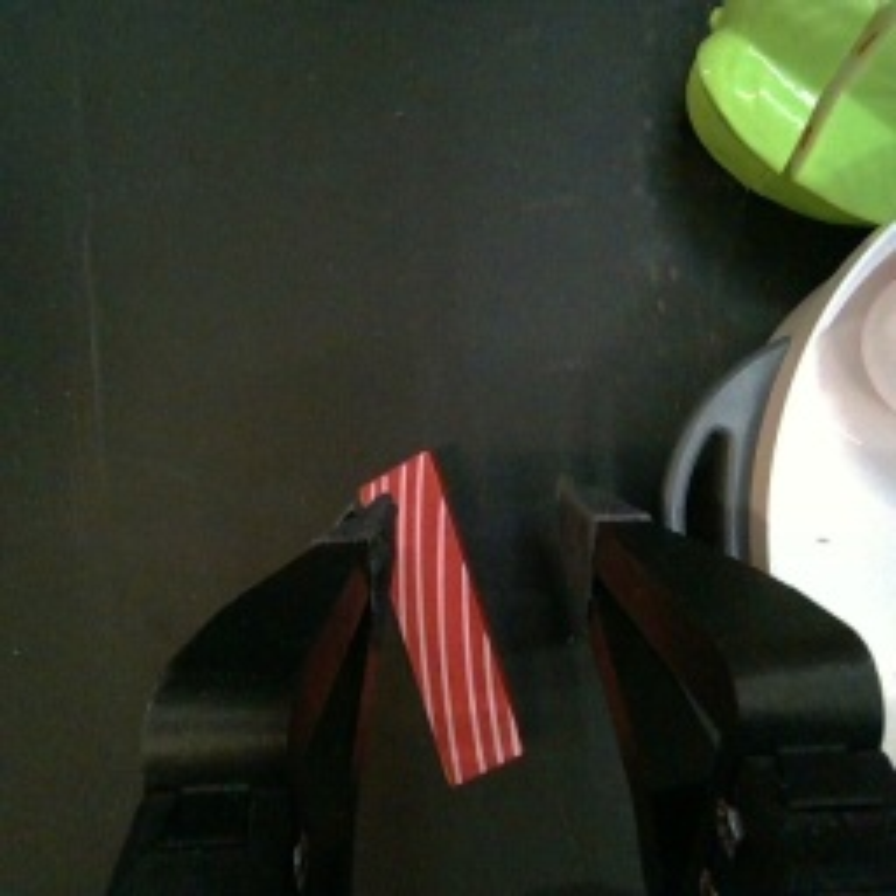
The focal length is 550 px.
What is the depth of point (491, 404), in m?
0.189
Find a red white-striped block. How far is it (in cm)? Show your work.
Location: (439, 614)
Endpoints: (400, 631), (480, 606)
Apparent span = √((480 − 400)² + (631 − 606)²) = 84 px
Actual span ≈ 2.6 cm
Depth = focal length × actual span ÷ apparent span = 550 × 2.6 ÷ 84 = 17.0 cm
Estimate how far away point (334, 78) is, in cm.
20.4
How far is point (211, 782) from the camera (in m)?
0.071
